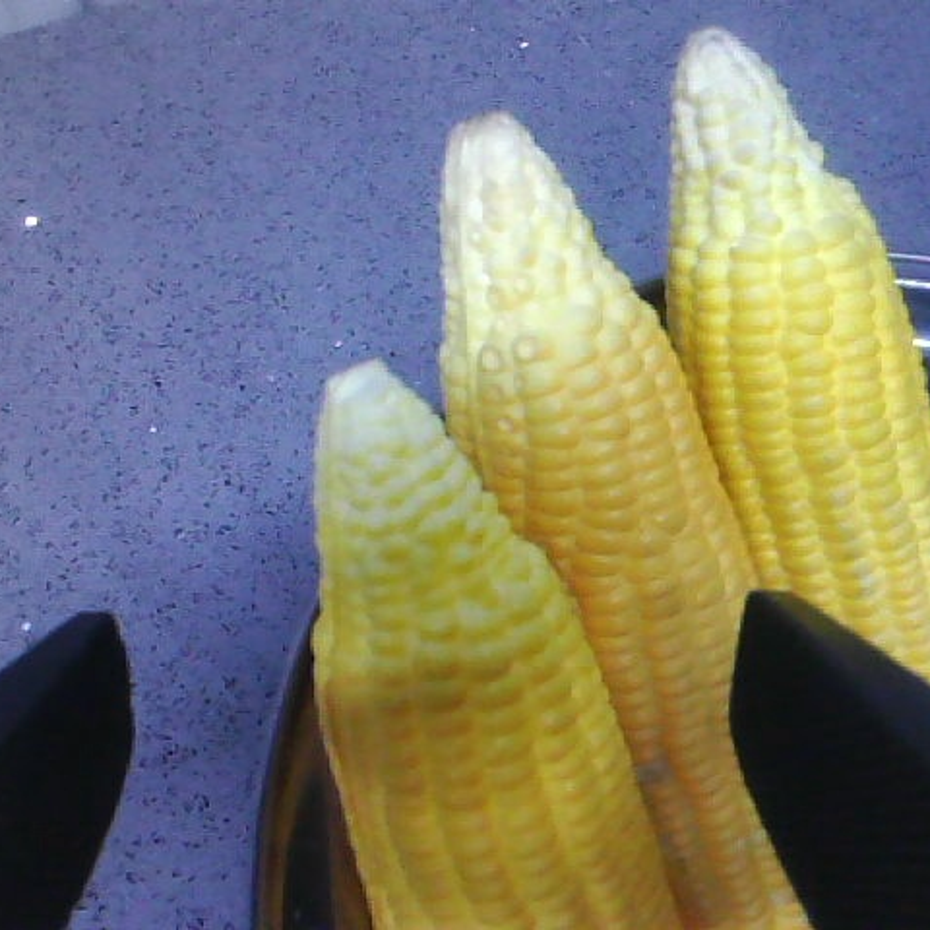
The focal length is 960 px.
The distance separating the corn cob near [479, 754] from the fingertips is 2 centimetres.
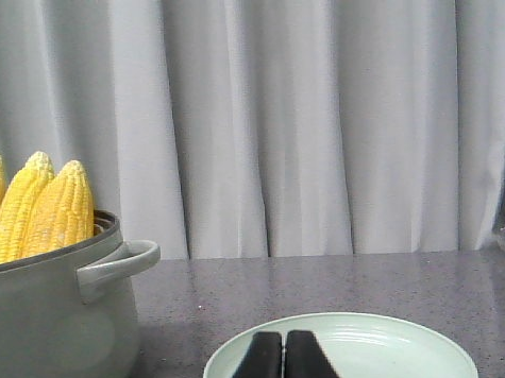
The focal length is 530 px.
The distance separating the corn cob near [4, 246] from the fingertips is 37 centimetres.
